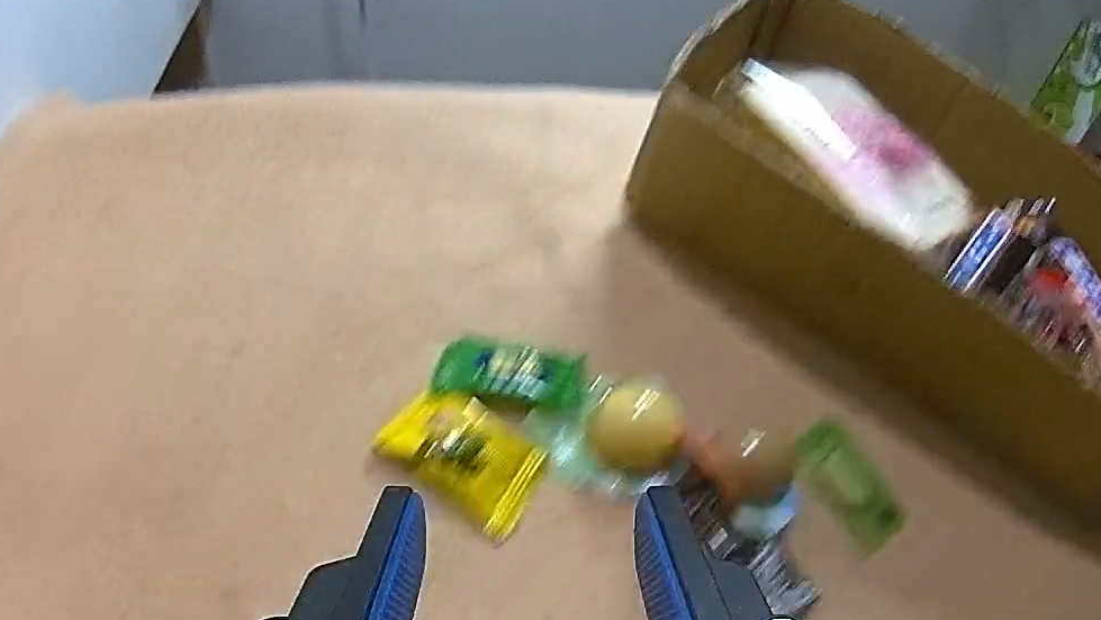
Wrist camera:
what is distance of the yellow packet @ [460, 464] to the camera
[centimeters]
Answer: The depth is 18.9cm.
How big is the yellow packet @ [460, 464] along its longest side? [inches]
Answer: close to 1.8in
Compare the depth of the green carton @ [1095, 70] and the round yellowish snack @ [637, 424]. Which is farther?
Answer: The green carton is farther.
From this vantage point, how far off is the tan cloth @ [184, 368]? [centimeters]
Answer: Estimated at 19.8cm.
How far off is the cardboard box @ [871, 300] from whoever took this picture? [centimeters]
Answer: It's roughly 21.1cm from the lens.
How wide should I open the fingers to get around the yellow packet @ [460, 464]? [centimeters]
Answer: My estimate is 2.8cm.
